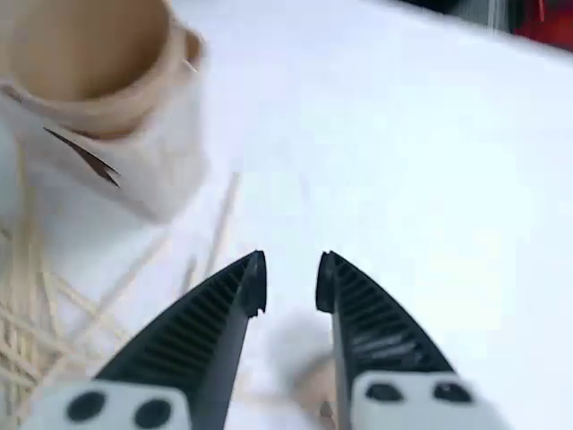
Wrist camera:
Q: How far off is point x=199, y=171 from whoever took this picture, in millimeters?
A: 323 millimeters
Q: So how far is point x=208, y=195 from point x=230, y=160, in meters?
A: 0.036 meters
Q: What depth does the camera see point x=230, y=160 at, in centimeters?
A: 34.0 centimeters
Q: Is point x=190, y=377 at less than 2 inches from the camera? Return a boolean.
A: false
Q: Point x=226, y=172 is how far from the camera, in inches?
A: 13.3 inches
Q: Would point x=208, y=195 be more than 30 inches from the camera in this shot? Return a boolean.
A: false
